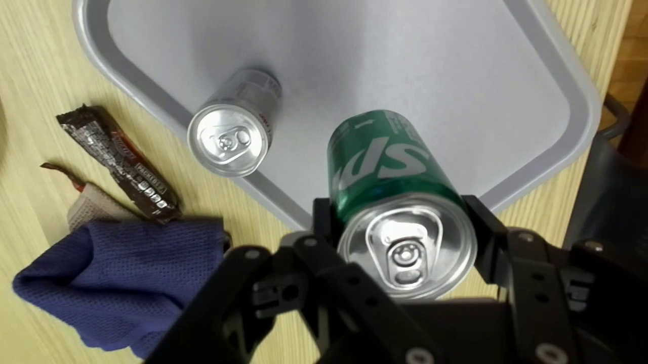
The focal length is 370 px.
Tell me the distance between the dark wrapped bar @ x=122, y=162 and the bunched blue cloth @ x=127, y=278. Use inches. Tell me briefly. Between the dark wrapped bar @ x=122, y=162 and the bunched blue cloth @ x=127, y=278, the distance is 4.6 inches.
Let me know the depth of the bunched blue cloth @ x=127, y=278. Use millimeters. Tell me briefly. The estimated depth of the bunched blue cloth @ x=127, y=278 from the camera is 366 millimeters.
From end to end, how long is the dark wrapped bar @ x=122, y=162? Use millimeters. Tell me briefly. The estimate for the length of the dark wrapped bar @ x=122, y=162 is 132 millimeters.
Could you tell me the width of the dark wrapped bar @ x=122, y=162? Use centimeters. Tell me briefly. The dark wrapped bar @ x=122, y=162 is roughly 3.3 centimeters across.
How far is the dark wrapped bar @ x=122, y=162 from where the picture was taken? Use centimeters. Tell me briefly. The camera sees the dark wrapped bar @ x=122, y=162 at a depth of 34.3 centimeters.
